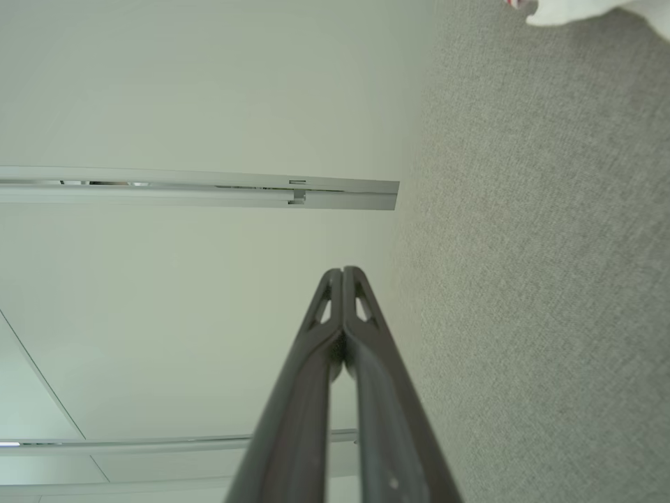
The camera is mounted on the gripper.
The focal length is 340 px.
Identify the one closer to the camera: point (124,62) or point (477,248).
Point (477,248) sits closer.
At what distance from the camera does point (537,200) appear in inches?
Approximately 6.9 in.
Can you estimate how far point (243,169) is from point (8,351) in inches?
Around 28.7 in, point to point.
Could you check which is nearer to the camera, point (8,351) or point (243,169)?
The nearer one is point (243,169).
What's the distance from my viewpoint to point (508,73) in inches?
Somewhere near 8.0 in.
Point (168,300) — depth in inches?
It's roughly 31.4 in from the lens.
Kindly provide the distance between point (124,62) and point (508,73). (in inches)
approx 23.8 in
